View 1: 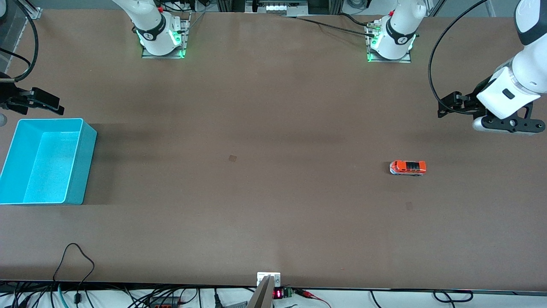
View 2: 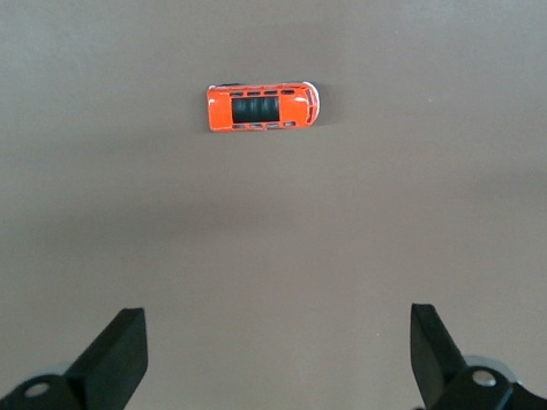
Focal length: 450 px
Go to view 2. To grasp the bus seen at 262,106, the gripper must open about 4.9 cm.
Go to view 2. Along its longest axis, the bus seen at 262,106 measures 12.1 cm.
